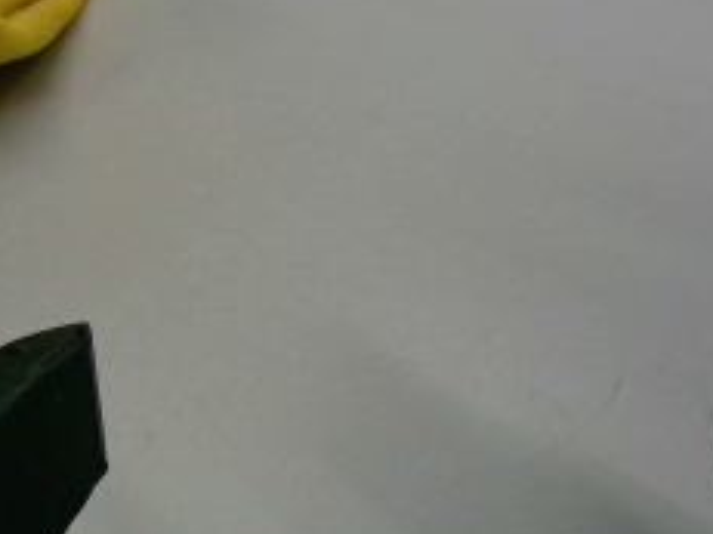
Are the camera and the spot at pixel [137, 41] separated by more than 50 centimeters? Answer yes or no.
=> no
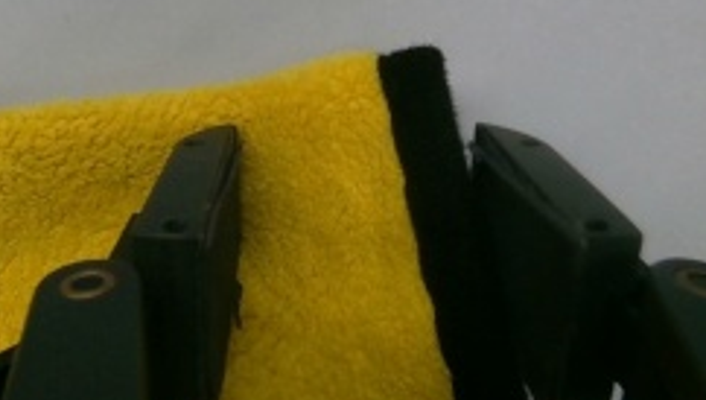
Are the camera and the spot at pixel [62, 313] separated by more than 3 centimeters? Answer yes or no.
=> yes
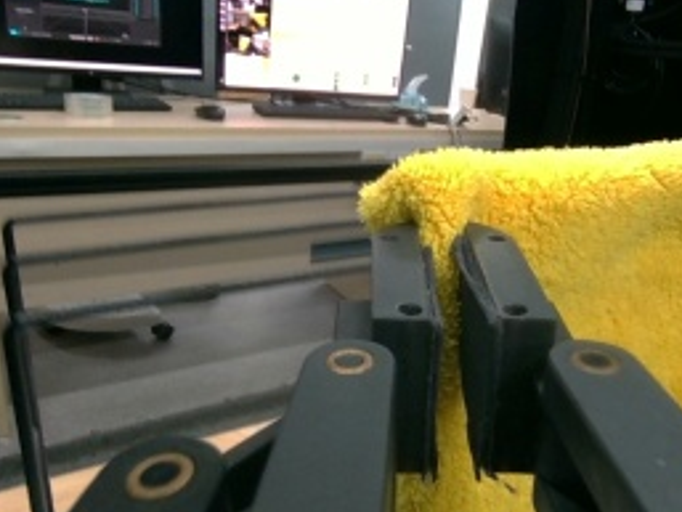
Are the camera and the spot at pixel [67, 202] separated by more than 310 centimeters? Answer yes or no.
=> no
